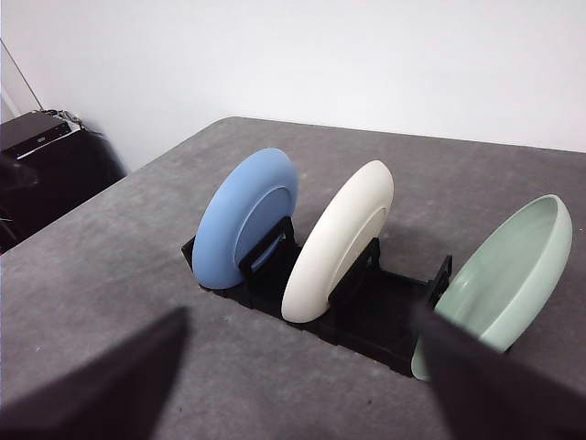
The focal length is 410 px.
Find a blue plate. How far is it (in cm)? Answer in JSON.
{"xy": [257, 194], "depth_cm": 47.1}
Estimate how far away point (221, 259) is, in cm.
47.9
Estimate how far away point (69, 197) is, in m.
1.652
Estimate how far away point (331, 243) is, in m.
0.376
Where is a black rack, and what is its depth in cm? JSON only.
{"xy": [367, 320], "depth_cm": 48.5}
